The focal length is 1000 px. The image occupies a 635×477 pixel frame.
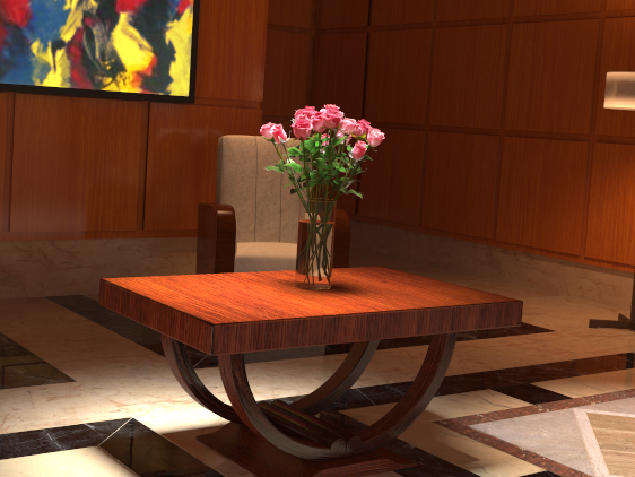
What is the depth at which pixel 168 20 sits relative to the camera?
5.70 metres

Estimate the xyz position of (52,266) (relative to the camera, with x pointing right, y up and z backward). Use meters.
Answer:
(-1.49, -0.15, -5.59)

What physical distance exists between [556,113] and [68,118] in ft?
10.8

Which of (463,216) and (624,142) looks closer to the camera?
(624,142)

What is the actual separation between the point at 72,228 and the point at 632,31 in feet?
12.0

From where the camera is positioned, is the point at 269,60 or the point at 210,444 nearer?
the point at 210,444

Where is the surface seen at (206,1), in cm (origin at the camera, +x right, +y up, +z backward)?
(-66, 141, -589)

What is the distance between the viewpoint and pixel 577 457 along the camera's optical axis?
11.3 ft

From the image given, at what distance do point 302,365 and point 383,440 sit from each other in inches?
49.6

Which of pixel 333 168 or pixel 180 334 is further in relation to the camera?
pixel 333 168

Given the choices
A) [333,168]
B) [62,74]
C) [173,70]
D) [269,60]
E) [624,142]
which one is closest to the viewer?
[333,168]

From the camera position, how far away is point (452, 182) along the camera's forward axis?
7.63 metres

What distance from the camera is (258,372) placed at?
426 cm

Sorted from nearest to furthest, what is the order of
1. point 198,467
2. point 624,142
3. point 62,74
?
1. point 198,467
2. point 62,74
3. point 624,142

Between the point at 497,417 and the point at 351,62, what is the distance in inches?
207

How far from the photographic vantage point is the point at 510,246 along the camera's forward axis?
23.6 ft

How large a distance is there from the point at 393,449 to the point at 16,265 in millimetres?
2879

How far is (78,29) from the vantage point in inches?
212

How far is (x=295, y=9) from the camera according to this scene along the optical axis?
29.1 feet

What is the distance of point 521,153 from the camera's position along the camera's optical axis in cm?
706

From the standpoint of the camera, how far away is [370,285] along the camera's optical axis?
339cm

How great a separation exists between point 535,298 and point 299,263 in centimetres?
371

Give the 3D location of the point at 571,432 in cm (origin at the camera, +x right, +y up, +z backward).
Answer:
(93, -71, -372)
